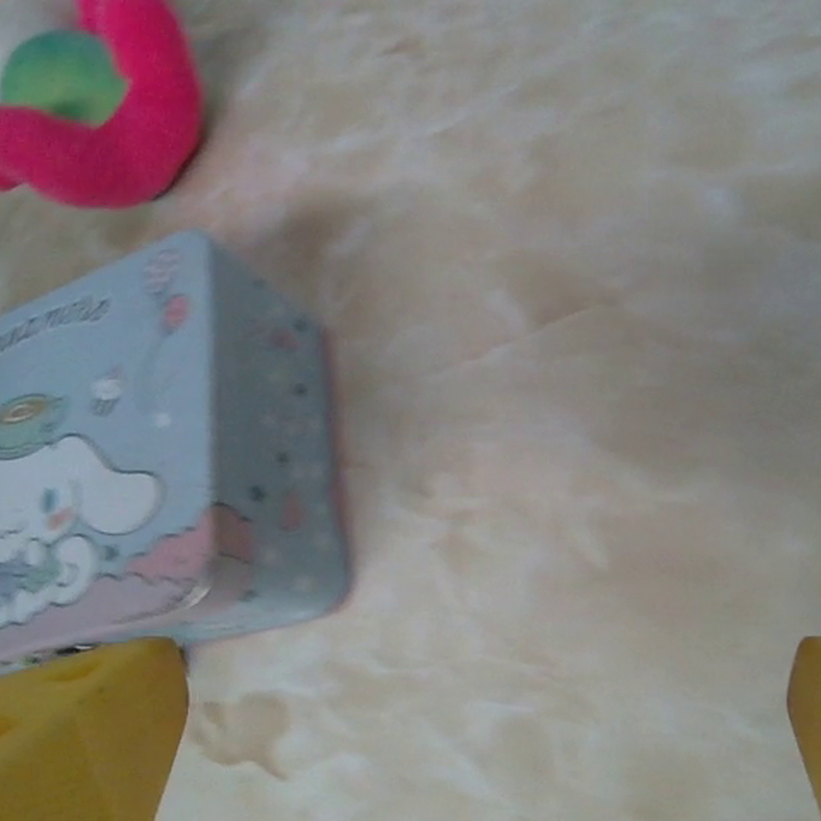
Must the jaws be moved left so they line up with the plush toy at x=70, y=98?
Yes
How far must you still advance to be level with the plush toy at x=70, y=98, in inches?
11.2 inches
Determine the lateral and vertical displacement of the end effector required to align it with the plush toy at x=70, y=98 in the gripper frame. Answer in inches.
Left by 7.7 inches; up by 2.8 inches
